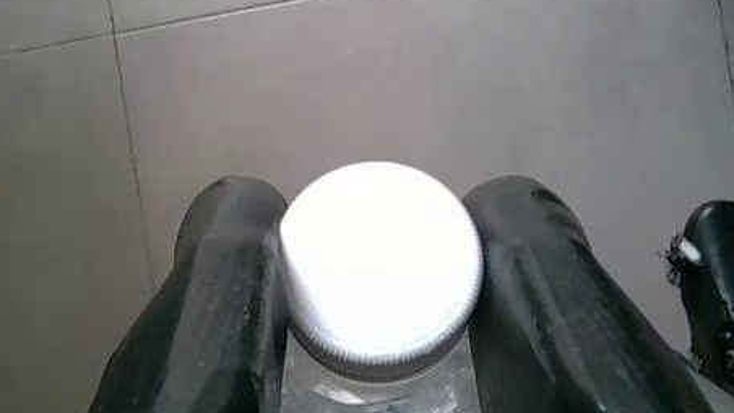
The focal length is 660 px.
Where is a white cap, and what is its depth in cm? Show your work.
Position in the image: (380, 244)
Edges: (371, 163), (395, 378)
Size in pixels = sqrt((395 - 371)^2 + (378 - 163)^2) = 216 px
Physical size ≈ 2.9 cm
Depth = focal length * physical size / size in pixels = 660 * 2.9 / 216 = 8.9 cm
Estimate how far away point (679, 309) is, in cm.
62.0
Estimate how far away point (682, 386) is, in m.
0.059
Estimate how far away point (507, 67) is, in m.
0.628
